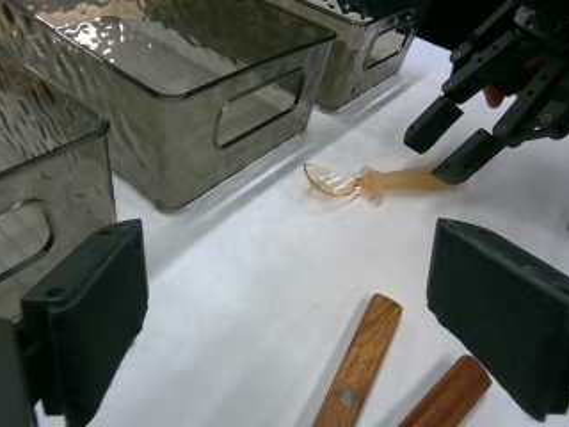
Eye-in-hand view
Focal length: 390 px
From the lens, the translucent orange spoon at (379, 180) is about 10.6 in away.
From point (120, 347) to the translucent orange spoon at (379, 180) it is 8.7 in.
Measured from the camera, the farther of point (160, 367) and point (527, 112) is point (527, 112).
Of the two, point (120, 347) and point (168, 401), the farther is point (168, 401).
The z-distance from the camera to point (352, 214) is 10.0 in.
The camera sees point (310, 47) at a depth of 9.5 in.
